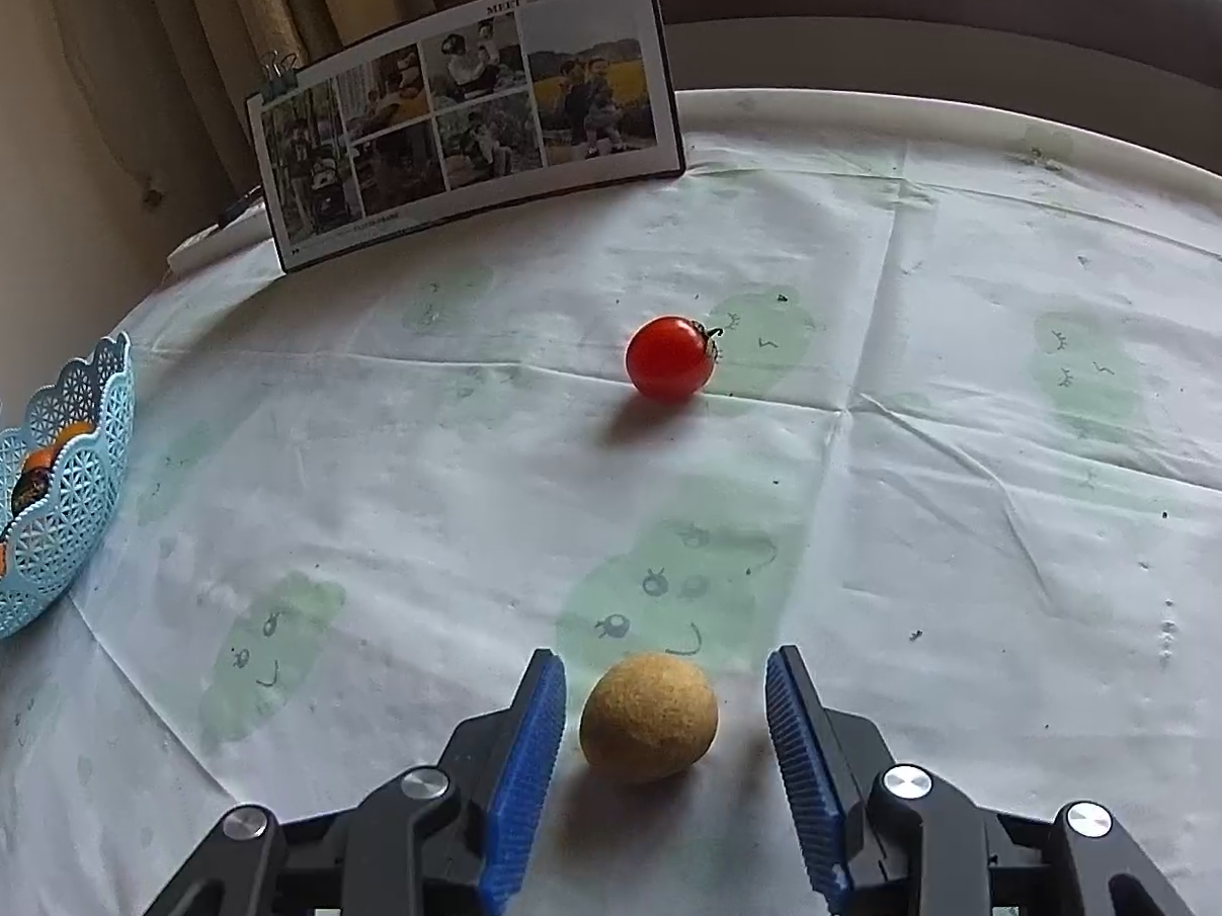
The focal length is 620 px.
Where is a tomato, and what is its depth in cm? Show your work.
Position in the image: (668, 356)
Opposite edges: (626, 358), (715, 358)
Apparent size = 715 − 626 = 89 px
Actual size ≈ 2.8 cm
Depth = focal length × actual size ÷ apparent size = 620 × 2.8 ÷ 89 = 19.5 cm
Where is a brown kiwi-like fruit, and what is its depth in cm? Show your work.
Position in the image: (651, 708)
Opposite edges: (582, 718), (717, 718)
Apparent size = 717 − 582 = 135 px
Actual size ≈ 2.6 cm
Depth = focal length × actual size ÷ apparent size = 620 × 2.6 ÷ 135 = 11.9 cm
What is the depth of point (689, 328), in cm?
18.9
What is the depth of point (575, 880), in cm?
11.1
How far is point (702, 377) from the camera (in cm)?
19.0
